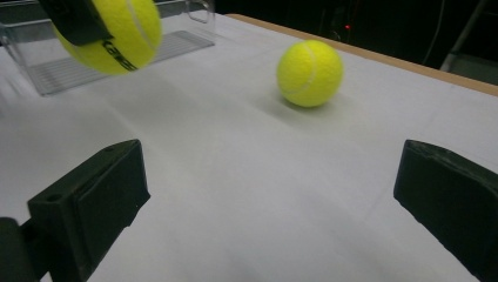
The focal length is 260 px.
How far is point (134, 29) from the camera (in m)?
0.161
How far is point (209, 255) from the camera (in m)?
0.146
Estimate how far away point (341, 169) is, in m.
0.203
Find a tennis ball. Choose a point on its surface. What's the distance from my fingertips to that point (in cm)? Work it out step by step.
Where the fingertips would meet: pixel (268, 155), depth ≈ 11.2 cm
Tennis ball: pixel (310, 65), depth ≈ 23.1 cm
Forward = object depth − fingertip depth = 23.1 − 11.2 = 11.9 cm
Right of the fingertips ≈ 4.7 cm
Down from the fingertips ≈ -7.5 cm
Distance = √(forward² + right² + down²) = √(11.9² + 4.7² + (-7.5)²) = 14.8 cm
